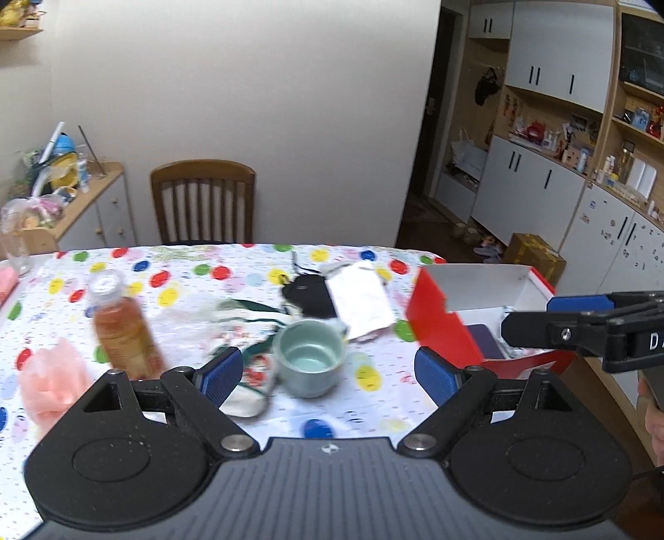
Query: From this vantage point, how far off is the surface at (404, 428) (meters)? Digits only.
Result: 0.364
Query: What's the distance from my viewpoint to the mint-green cup seen at (309, 361) (meters)? Digits only.
Result: 0.427
Query: In the actual world, the mint-green cup seen at (309, 361) is how far from the black pouch seen at (311, 295) (meters)? Digits only.
Result: 0.136
Query: Camera distance of the red box seen at (436, 320) (meters)? Digits only.
Result: 0.445
Query: The wooden chair seen at (203, 204) — depth (meters)? Digits only.
Result: 1.217
Query: the surface at (262, 429) further from lens than the spotted tablecloth seen at (174, 266)
Result: nope
